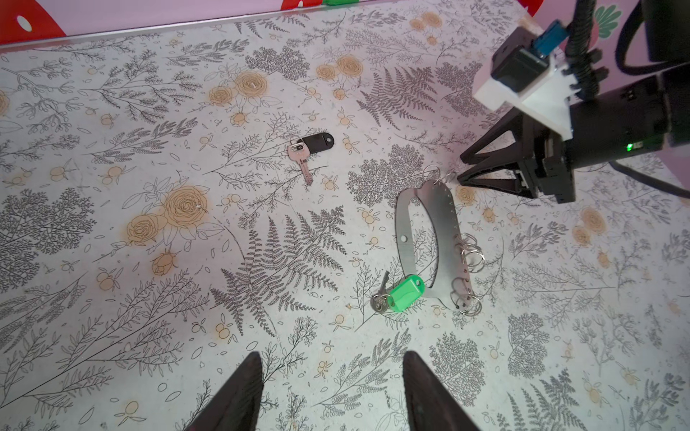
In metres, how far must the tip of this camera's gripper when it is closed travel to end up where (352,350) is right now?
0.15

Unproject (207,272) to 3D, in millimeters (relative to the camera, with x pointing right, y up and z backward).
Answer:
(-121, -41, -231)

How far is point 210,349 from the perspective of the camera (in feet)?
0.69

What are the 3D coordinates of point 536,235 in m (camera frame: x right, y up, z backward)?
(0.270, -0.011, -0.321)

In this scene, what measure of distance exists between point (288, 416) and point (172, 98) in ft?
1.12

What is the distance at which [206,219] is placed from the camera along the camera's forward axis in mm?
247

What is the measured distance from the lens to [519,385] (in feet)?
0.83

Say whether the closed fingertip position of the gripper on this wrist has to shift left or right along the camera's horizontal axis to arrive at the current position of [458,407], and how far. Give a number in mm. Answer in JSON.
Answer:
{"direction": "right", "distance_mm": 35}

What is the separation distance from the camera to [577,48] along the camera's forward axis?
176mm

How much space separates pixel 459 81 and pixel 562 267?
11.74 inches

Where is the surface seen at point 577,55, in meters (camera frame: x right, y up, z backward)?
(0.181, 0.119, -0.180)

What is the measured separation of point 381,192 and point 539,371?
0.828 ft

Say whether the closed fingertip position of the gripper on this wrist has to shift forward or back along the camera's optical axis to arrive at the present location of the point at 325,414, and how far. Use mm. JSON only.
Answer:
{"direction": "forward", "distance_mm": 117}

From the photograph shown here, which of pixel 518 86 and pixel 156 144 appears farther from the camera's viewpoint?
pixel 156 144

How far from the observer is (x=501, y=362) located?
256 millimetres

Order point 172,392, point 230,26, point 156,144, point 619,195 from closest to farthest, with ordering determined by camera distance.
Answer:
point 172,392
point 156,144
point 230,26
point 619,195

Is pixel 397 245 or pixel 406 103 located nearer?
pixel 397 245

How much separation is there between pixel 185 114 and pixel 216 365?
0.840 feet

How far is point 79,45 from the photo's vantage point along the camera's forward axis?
28.5 centimetres

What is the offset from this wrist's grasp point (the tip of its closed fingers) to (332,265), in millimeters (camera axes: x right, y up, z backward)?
(-2, 12, -161)

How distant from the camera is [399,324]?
0.25 metres

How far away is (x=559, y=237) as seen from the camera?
0.33 metres

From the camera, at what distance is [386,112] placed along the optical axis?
0.34 m

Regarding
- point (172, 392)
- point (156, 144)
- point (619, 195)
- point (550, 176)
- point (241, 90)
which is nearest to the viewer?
point (172, 392)

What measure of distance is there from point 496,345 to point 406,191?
0.19 meters

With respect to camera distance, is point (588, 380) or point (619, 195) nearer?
point (588, 380)

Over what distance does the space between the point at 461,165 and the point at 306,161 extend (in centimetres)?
21.7
